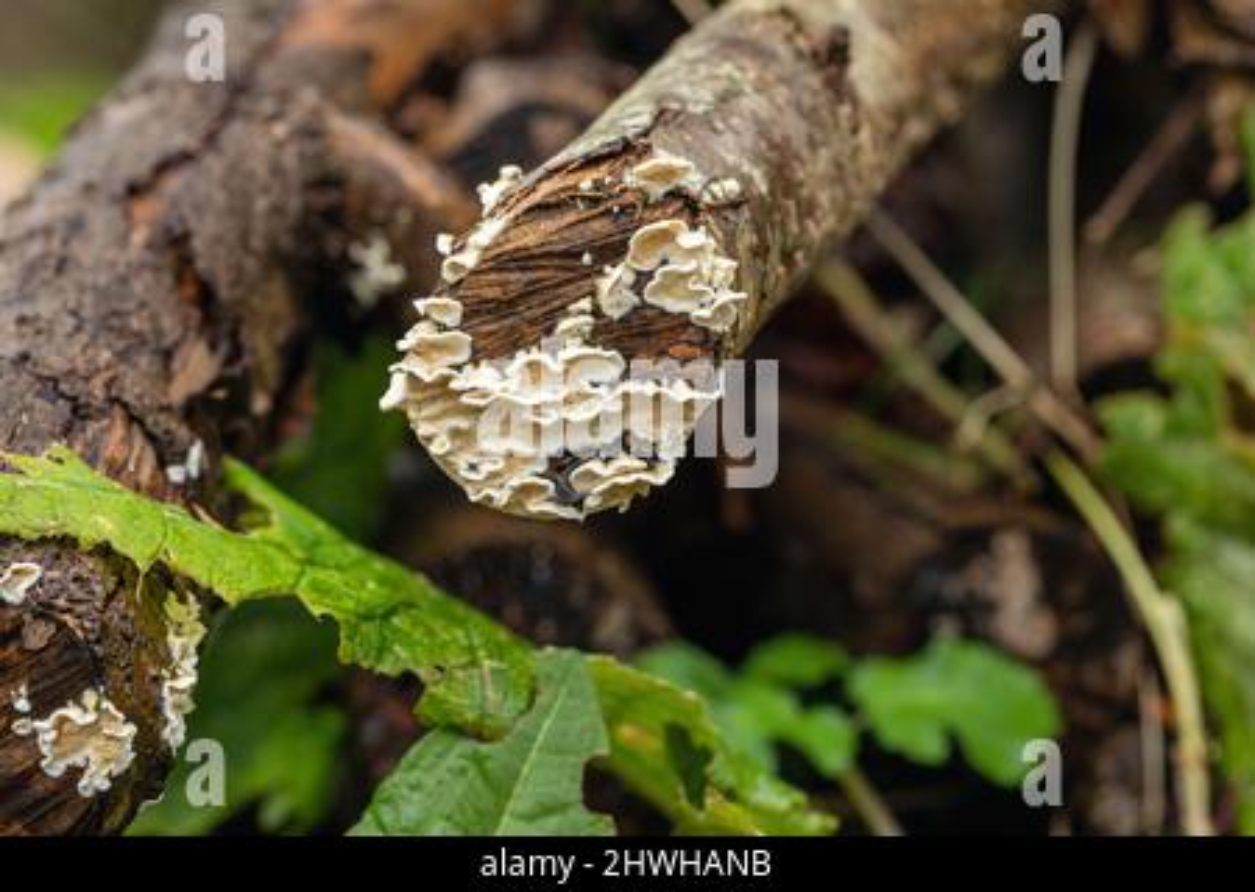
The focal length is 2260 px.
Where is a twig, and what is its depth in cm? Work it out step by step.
Position in the image: (1161, 636)
Edge pixels: (1061, 452), (1211, 834)
Size in pixels = √((1211 - 1061)² + (834 - 452)²) = 410 px
Physical size ≈ 11.1 cm
Depth = focal length × physical size / size in pixels = 2260 × 11.1 / 410 = 61.2 cm
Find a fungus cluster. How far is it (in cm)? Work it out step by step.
Position in the image: (570, 377)
Edge pixels: (450, 475), (737, 193)
Size in pixels = √((737 - 450)² + (475 - 193)²) = 402 px
Physical size ≈ 7.3 cm
Depth = focal length × physical size / size in pixels = 2260 × 7.3 / 402 = 41.0 cm
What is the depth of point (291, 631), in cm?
60.0
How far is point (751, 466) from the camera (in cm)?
66.9
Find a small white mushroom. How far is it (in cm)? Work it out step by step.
Position in the image: (85, 742)
Edge pixels: (15, 723), (132, 756)
Size in pixels = √((132 - 15)² + (756 - 723)²) = 122 px
Physical size ≈ 2.2 cm
Depth = focal length × physical size / size in pixels = 2260 × 2.2 / 122 = 40.8 cm
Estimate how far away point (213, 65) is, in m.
0.607
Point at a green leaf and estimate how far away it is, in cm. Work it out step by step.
Position in the image: (503, 770)
Edge pixels: (358, 834), (601, 723)
Size in pixels = √((601 - 358)² + (834 - 723)²) = 267 px
Physical size ≈ 5.5 cm
Depth = focal length × physical size / size in pixels = 2260 × 5.5 / 267 = 46.6 cm
